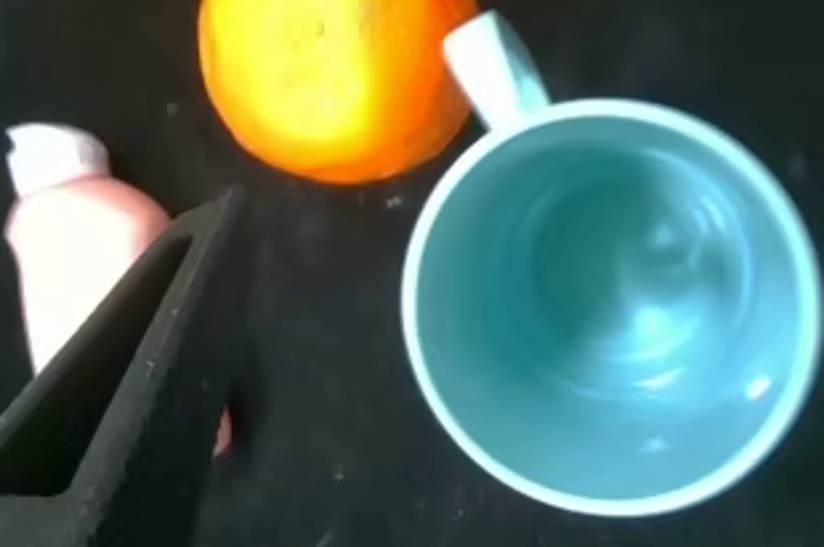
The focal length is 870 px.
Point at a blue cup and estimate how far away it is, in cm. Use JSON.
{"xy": [618, 304], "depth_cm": 24.4}
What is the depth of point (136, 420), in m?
0.087
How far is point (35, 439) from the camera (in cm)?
8.4
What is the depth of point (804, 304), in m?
0.157
